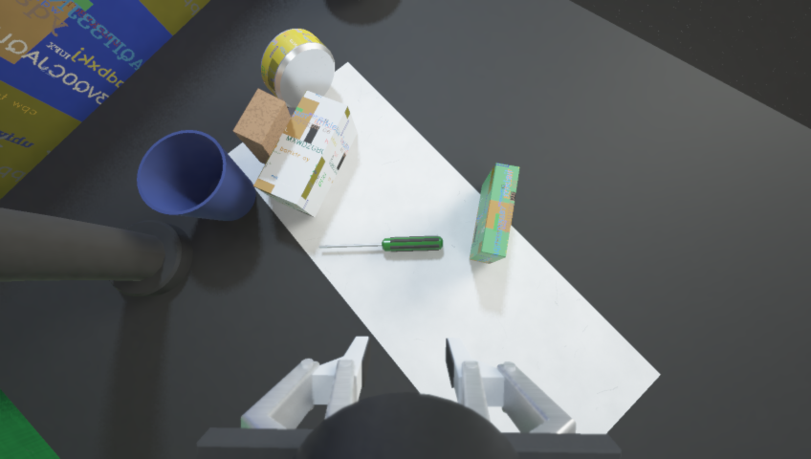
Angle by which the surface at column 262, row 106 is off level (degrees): 14
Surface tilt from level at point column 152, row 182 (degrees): 80
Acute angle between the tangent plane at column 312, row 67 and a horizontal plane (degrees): 90
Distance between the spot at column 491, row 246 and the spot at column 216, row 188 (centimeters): 27.4
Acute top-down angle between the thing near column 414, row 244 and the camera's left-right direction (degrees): 1
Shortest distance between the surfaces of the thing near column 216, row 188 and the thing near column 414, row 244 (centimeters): 10.2
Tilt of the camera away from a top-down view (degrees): 12
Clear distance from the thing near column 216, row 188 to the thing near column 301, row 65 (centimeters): 8.8
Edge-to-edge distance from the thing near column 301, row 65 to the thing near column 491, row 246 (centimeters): 23.5
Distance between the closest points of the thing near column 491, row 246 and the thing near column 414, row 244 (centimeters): 3.3
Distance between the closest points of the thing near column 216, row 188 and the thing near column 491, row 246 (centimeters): 26.2
